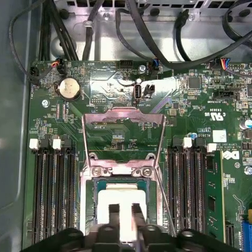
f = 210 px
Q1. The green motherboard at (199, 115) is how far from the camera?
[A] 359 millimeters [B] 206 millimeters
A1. B

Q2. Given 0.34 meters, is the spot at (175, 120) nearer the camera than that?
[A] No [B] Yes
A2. B

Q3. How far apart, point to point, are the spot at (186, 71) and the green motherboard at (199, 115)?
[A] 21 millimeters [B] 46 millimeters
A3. B

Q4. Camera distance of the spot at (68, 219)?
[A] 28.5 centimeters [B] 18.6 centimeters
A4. B

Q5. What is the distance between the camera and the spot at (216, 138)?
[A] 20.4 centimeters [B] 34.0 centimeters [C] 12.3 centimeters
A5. A

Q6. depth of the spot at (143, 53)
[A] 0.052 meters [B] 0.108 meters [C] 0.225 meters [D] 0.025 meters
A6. C

